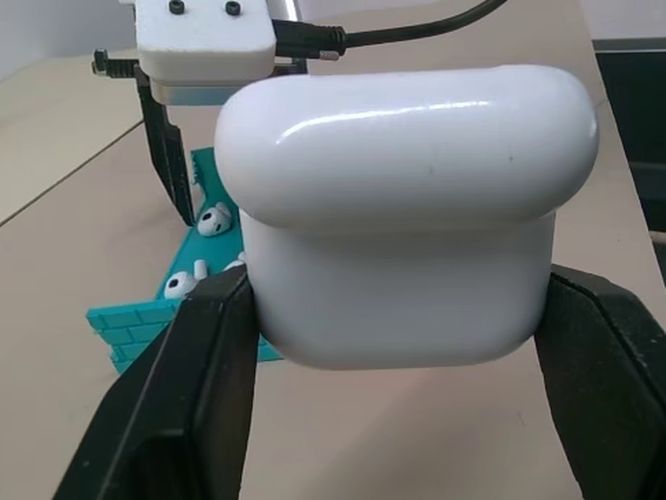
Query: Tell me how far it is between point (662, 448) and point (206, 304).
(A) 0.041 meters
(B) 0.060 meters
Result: (B) 0.060 meters
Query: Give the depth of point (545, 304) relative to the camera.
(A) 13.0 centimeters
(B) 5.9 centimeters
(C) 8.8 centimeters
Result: (C) 8.8 centimeters
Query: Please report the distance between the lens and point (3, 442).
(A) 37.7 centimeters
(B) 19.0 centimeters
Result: (B) 19.0 centimeters
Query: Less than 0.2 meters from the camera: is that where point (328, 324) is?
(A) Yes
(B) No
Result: (A) Yes
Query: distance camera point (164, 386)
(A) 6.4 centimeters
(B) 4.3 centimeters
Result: (A) 6.4 centimeters
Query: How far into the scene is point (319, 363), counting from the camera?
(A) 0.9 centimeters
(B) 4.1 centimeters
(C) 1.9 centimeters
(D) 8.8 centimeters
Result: (D) 8.8 centimeters
